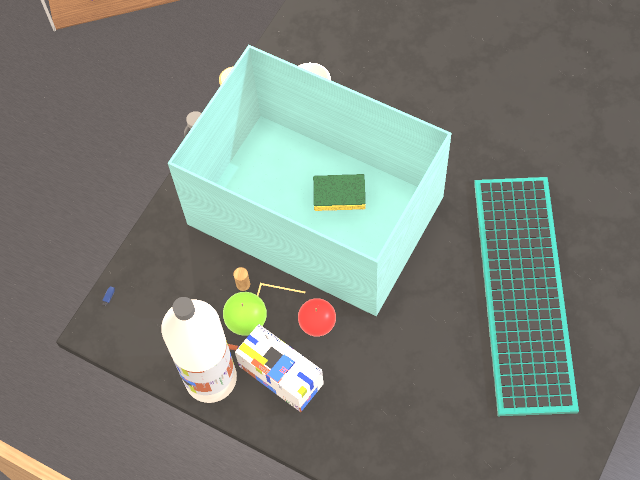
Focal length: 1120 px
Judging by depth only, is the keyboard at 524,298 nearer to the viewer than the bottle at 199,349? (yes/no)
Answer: No.
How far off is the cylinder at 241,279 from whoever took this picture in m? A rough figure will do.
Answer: 1.9 m.
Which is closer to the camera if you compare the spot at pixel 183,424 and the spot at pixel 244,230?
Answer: The spot at pixel 244,230.
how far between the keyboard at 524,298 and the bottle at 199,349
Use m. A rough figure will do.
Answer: 0.6 m.
